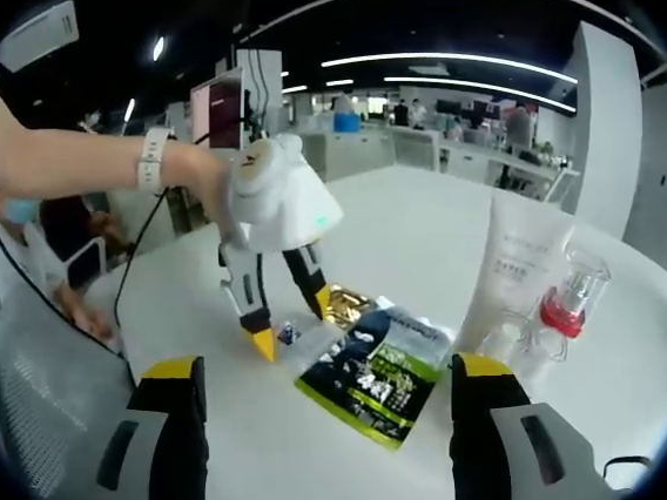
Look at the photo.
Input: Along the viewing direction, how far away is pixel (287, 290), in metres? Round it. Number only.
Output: 0.34
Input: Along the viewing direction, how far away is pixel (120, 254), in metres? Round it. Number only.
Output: 1.16
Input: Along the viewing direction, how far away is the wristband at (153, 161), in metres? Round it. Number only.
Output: 0.16
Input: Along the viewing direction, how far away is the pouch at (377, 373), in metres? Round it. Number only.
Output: 0.22
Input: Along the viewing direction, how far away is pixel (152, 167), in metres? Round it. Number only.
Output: 0.16
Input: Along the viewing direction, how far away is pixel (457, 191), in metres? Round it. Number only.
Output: 0.75
